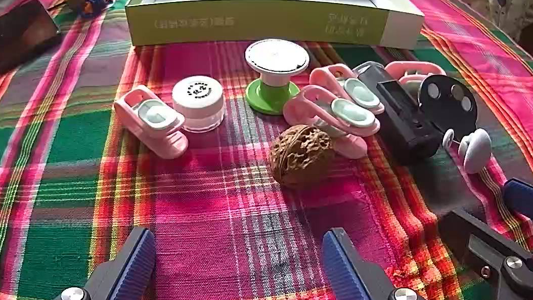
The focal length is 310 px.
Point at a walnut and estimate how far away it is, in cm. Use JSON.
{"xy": [302, 155], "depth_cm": 12.7}
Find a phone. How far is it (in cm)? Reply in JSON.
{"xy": [26, 32], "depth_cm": 25.0}
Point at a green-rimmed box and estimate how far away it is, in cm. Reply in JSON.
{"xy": [257, 11], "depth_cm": 20.9}
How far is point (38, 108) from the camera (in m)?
0.185
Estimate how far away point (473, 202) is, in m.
0.131
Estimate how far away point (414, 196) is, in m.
0.137
